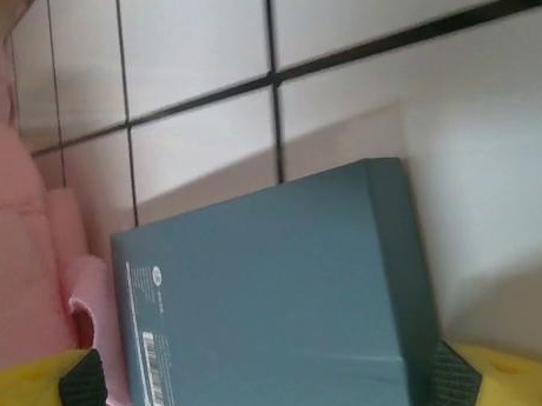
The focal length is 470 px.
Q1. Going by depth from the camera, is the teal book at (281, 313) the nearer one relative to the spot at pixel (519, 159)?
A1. Nope.

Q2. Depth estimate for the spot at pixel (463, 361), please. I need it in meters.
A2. Approximately 0.080 m.

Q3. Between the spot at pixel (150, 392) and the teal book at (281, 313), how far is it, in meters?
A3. Approximately 0.094 m.

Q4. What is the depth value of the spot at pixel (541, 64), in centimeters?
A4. Approximately 8.3 cm.

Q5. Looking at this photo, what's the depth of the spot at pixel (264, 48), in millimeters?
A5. Approximately 136 mm.

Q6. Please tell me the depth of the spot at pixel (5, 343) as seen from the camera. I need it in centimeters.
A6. Approximately 20.8 cm.

